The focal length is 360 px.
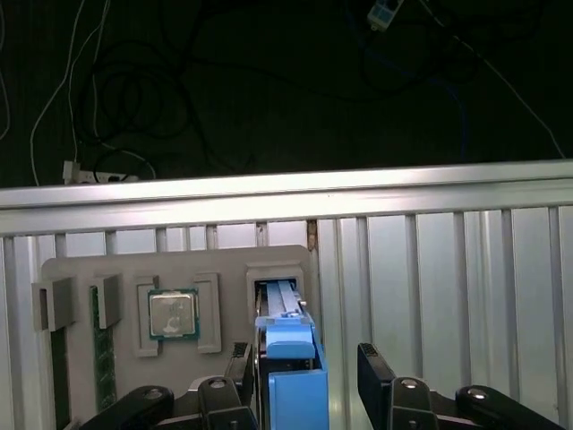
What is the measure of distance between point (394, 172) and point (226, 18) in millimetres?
1054

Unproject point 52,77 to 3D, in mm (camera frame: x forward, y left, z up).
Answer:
(1113, 745, 453)

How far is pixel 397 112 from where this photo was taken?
3.696ft

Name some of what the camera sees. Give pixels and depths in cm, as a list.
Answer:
- flat grey fixture plate [224,263]: 27.4 cm
- square silver processor chip [173,313]: 26.0 cm
- disk [288,344]: 13.0 cm
- green memory stick [103,354]: 25.5 cm
- ribbed aluminium table [447,286]: 28.7 cm

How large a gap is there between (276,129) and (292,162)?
116mm

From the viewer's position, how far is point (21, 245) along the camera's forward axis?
0.276 metres

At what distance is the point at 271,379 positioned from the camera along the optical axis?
117mm

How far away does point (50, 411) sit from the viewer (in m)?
0.257

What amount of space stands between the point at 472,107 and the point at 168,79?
3.200ft

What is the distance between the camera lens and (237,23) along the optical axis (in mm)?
1108

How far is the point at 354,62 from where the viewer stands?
44.10 inches

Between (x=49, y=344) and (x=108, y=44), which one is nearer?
(x=49, y=344)

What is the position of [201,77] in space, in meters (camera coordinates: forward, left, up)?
(1.110, 0.267, 0.448)

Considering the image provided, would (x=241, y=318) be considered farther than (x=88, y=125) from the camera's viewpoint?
No

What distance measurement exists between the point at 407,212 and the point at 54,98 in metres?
1.236

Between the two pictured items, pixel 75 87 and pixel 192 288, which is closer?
pixel 192 288

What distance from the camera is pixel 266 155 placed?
1114mm

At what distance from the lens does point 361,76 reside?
3.680ft
